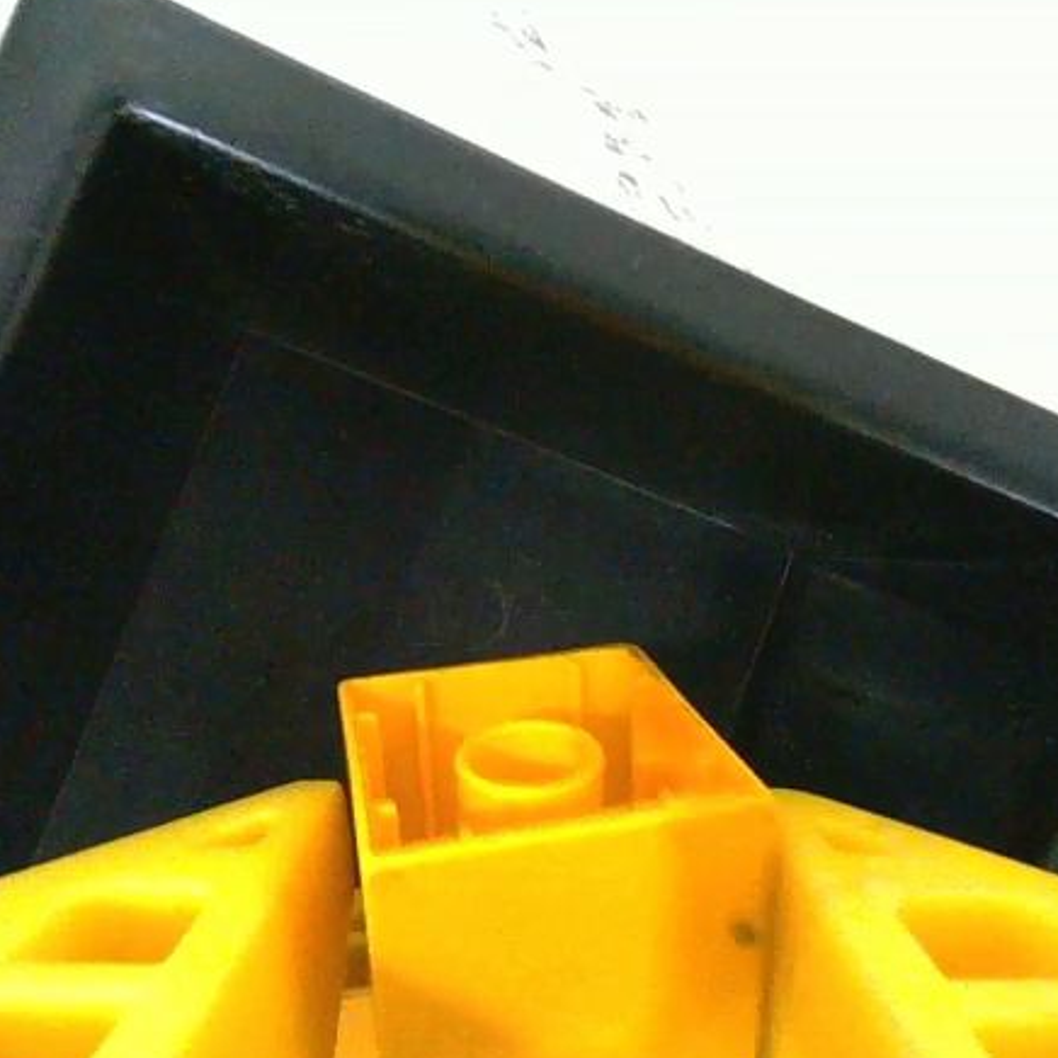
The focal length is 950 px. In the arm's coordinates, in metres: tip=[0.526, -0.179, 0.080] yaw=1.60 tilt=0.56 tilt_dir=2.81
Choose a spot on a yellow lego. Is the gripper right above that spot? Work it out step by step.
Yellow lego: pixel (554, 862)
Where the gripper would land: (547, 837)
Gap right in the picture ≈ -0.003 m
Gap up in the picture ≈ 0.003 m
Picture right, in the arm's axes = (cos(yaw), sin(yaw)) = (cos(1.60), sin(1.60)) = (-0.029, 1.000)
Picture up, in the arm's axes = (-sin(yaw), cos(yaw)) = (-1.000, -0.029)
Move = gap right · picture right + gap up · picture up = -0.003 · (-0.029, 1.000) + 0.003 · (-1.000, -0.029) = (-0.003, -0.003) m
New position = tip + move = (0.526, -0.179) + (-0.003, -0.003) = (0.523, -0.182) m
Distance to move = √((-0.003)² + (-0.003)²) = 0.004 m
Lined up (within 0.02 m)? 0.004 < 0.02, so yes
